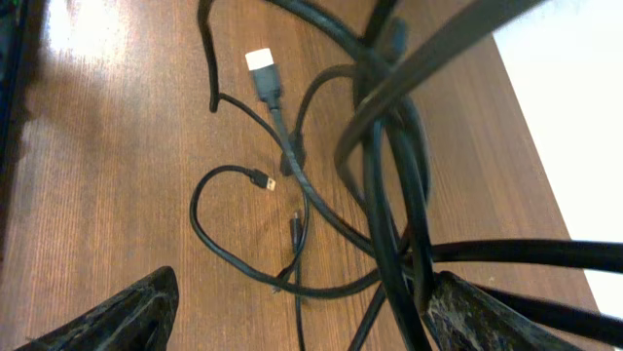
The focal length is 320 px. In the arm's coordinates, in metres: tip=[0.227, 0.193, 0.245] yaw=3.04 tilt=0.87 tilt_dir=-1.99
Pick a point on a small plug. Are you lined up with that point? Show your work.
Small plug: at (263, 180)
Where the gripper would land if lowered vertically: (220, 298)
Offset right in the image: about 0.035 m
Offset up in the image: about 0.131 m
Image right, in the arm's axes = (cos(yaw), sin(yaw)) = (cos(3.04), sin(3.04)) = (-0.995, 0.101)
Image up, in the arm's axes = (-sin(yaw), cos(yaw)) = (-0.101, -0.995)
Move = offset right * image right + offset up * image up = 0.035 * (-0.995, 0.101) + 0.131 * (-0.101, -0.995) = (-0.048, -0.127) m
New position = tip + move = (0.227, 0.193) + (-0.048, -0.127) = (0.179, 0.066) m
Length of the move = sqrt((-0.048)^2 + (-0.127)^2) = 0.136 m
Lined up (within 0.02 m)? 0.136 >= 0.02, so no
